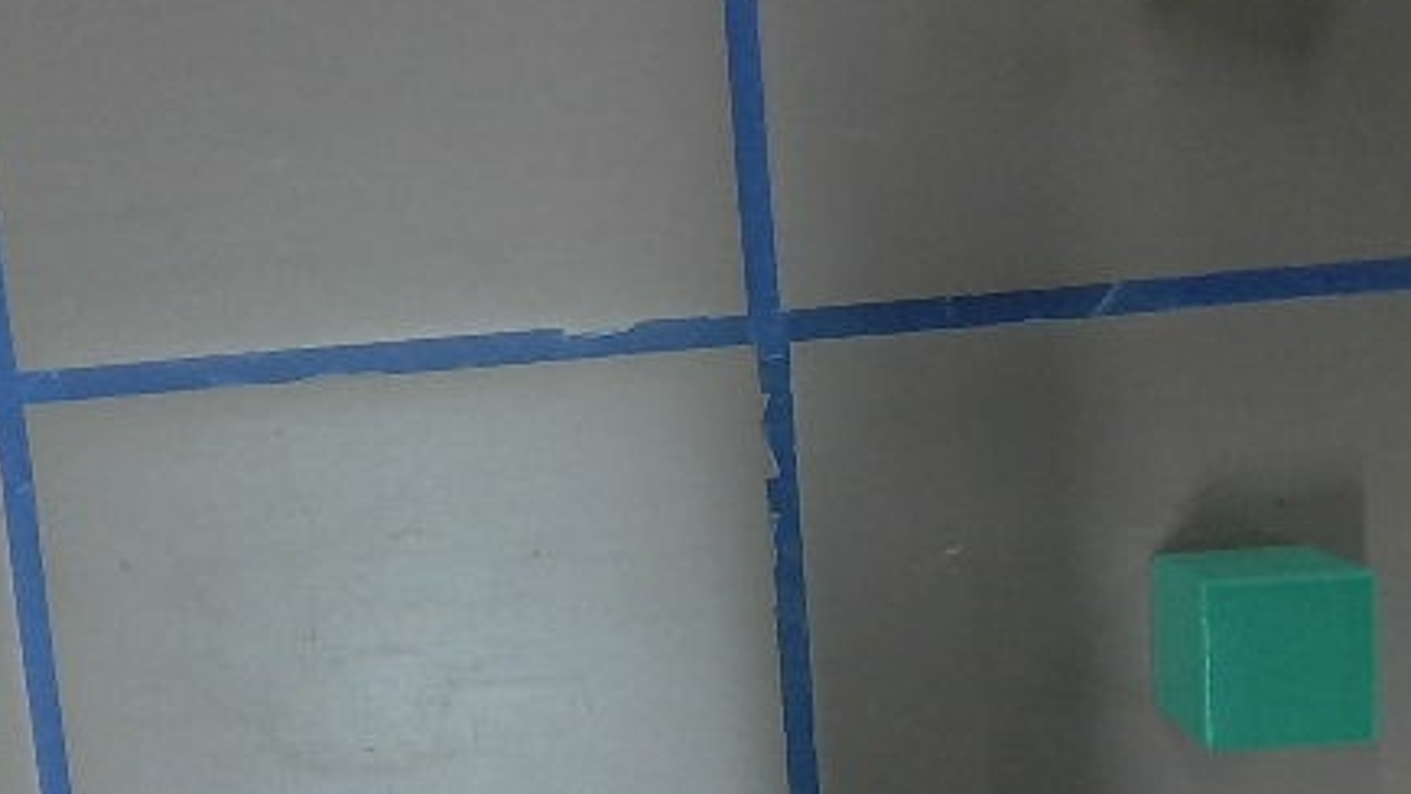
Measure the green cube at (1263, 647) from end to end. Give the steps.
Physical span ≈ 6.2 cm
Edge pixels: (1154, 651), (1372, 645)
Apparent span = √((1372 - 1154)² + (651 - 645)²) = 218 px
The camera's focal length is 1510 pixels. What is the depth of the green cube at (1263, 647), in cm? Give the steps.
Depth = focal length · physical span / apparent span = 1510 · 6.2 / 218 = 42.9 cm
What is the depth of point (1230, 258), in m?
0.455
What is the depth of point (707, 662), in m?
0.474
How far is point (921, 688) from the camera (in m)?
0.474
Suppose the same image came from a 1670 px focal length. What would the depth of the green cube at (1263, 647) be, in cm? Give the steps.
Depth = focal length · physical span / apparent span = 1670 · 6.2 / 218 = 47.5 cm
